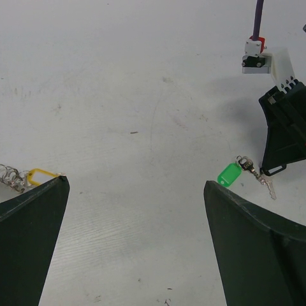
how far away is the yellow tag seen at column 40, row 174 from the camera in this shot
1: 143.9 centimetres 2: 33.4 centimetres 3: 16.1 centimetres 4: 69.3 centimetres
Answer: 2
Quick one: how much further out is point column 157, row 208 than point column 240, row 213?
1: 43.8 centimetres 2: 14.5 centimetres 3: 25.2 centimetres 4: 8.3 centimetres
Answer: 3
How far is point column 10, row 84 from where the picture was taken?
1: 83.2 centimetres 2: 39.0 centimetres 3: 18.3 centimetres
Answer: 2
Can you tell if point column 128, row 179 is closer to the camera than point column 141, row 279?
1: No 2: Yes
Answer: 1
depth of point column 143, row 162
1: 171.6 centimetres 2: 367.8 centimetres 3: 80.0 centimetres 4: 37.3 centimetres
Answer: 4
